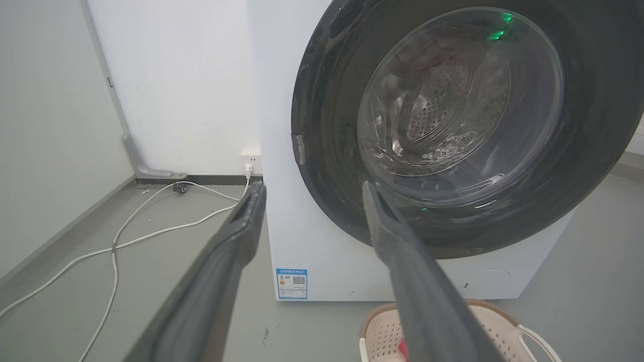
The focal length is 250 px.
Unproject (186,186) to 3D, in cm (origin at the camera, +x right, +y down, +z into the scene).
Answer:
(-62.8, 6.6, 115.4)

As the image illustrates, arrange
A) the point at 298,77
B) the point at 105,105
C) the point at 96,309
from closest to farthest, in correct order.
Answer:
the point at 298,77 → the point at 96,309 → the point at 105,105

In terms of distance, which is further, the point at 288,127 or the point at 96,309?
the point at 96,309

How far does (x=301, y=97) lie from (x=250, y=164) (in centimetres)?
83.0

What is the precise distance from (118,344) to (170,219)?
469mm

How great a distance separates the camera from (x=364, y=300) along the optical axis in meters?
0.602

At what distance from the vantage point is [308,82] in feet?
1.025

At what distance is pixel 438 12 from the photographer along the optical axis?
0.960 ft

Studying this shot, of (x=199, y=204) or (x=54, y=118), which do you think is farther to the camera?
(x=199, y=204)

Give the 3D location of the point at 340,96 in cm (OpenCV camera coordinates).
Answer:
(2.8, -10.4, 33.6)

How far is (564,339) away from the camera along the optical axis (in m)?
0.507

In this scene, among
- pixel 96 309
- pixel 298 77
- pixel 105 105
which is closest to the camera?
pixel 298 77

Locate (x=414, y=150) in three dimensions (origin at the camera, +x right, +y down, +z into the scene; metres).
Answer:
(0.168, -0.040, 0.441)

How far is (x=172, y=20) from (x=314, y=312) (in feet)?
3.332

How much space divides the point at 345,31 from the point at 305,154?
0.166 m

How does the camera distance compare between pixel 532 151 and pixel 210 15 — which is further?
pixel 210 15

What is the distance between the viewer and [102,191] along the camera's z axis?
91.6 centimetres

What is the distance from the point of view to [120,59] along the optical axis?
87.8cm

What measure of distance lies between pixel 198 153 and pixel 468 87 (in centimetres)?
105.4

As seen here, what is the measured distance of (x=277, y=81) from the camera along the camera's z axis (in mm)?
335

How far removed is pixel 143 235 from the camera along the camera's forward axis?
0.867 metres

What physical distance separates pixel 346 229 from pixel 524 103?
35.1 cm

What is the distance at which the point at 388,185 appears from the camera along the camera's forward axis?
0.429 m
